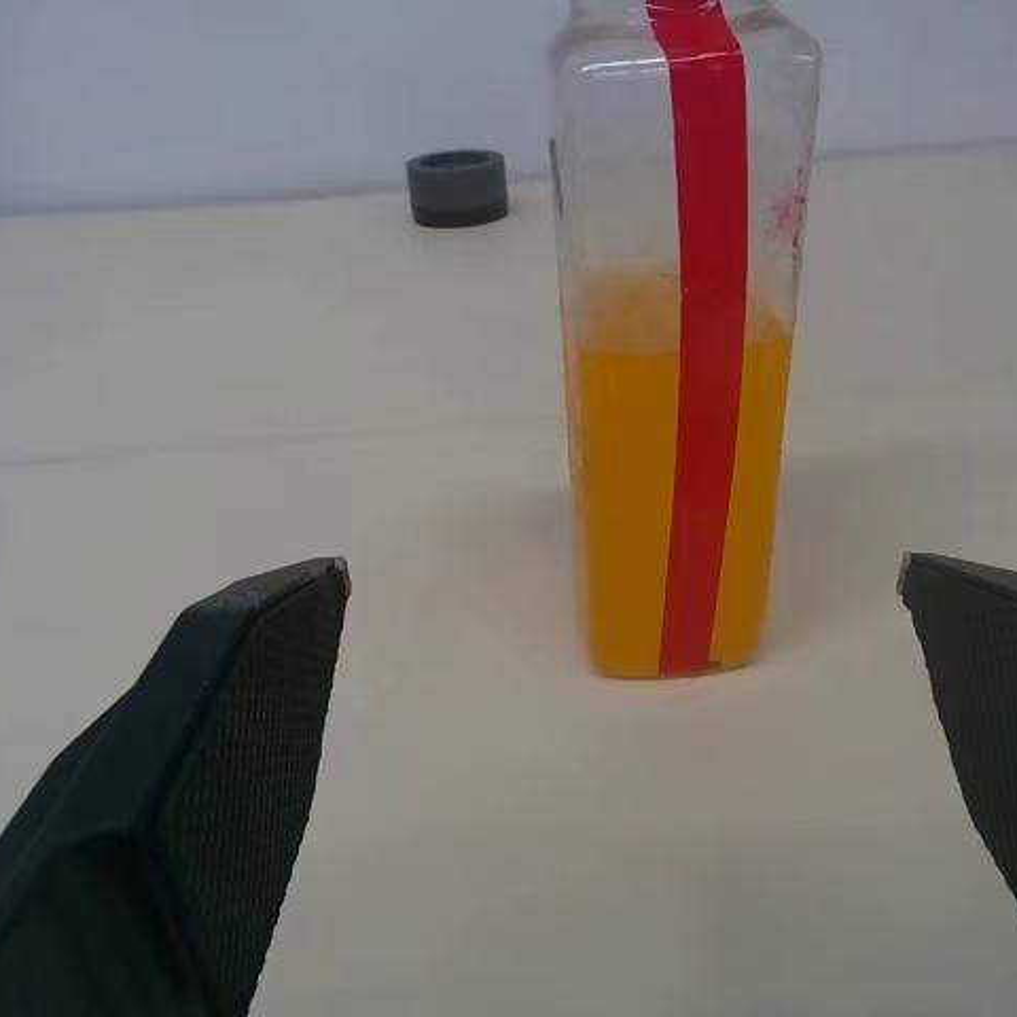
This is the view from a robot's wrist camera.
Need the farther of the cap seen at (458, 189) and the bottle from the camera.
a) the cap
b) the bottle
a
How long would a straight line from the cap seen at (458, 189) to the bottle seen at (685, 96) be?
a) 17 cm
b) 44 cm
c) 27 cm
b
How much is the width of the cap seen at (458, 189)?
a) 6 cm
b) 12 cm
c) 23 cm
a
